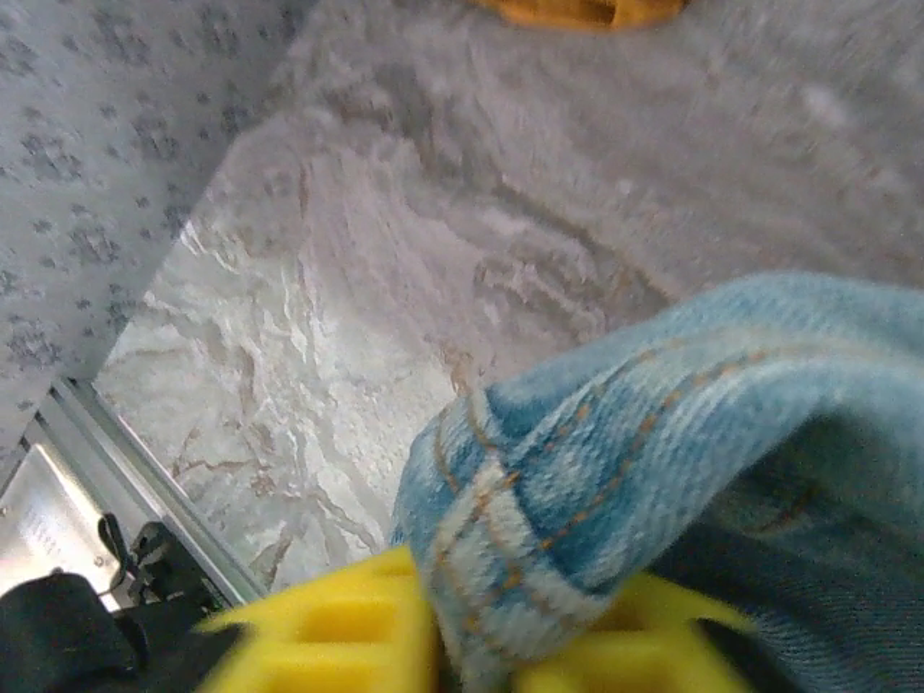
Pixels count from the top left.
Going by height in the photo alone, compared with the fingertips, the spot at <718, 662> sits lower.
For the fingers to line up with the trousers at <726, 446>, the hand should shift 1.1 in to the right.
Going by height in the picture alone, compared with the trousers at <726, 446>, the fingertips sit lower.
